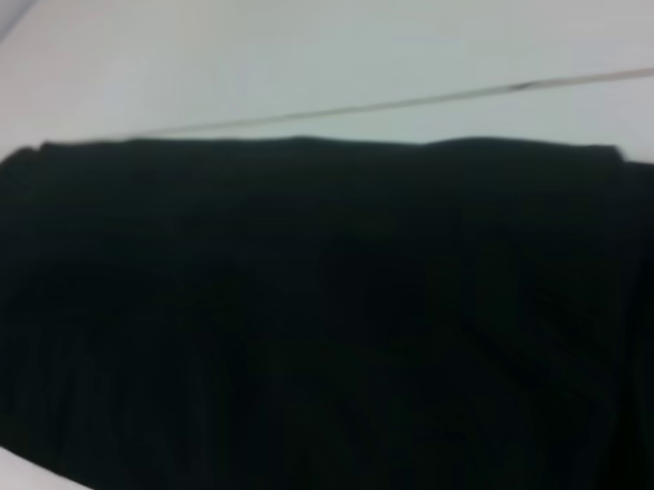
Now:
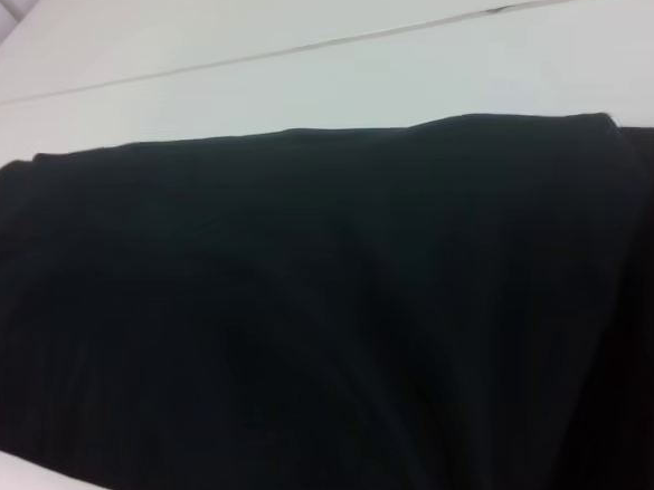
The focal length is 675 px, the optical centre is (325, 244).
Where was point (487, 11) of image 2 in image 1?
[517, 86]
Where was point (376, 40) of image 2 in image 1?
[387, 111]
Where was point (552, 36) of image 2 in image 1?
[599, 122]
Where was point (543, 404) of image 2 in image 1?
out of view
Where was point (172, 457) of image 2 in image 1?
out of view
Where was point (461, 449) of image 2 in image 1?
out of view
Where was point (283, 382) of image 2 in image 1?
out of view
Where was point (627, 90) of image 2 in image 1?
out of view
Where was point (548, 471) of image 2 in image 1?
out of view
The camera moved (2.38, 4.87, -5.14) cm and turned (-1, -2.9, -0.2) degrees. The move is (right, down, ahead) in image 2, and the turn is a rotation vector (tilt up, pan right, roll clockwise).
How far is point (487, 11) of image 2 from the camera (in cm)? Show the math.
Same point in image 1: (517, 86)
Lens distortion: small
With the camera's turn undone = (517, 86) rotated by (1, 2.9, 0.2) degrees = (556, 72)
Disparity in x = 556 − 487 = 69 px
Pixels from centre = 556 − 325 = 231 px
Depth = (focal length × move right − pixels from centre × move ahead) ÷ disparity = (675 × 2.38 − 231 × (-5.14)) ÷ 69 = (1606.5 − (-1187.34)) ÷ 69 = 2793.84 ÷ 69 = 40.5 cm
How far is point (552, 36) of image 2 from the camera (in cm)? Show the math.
Same point in image 1: (599, 122)
Lens distortion: small
With the camera's turn undone = (599, 122) rotated by (1, 2.9, 0.2) degrees = (641, 108)
Disparity in x = 641 − 552 = 89 px
Pixels from centre = 641 − 325 = 316 px
Depth = (focal length × move right − pixels from centre × move ahead) ÷ disparity = (675 × 2.38 − 316 × (-5.14)) ÷ 89 = (1606.5 − (-1624.24)) ÷ 89 = 3230.74 ÷ 89 = 36.3 cm
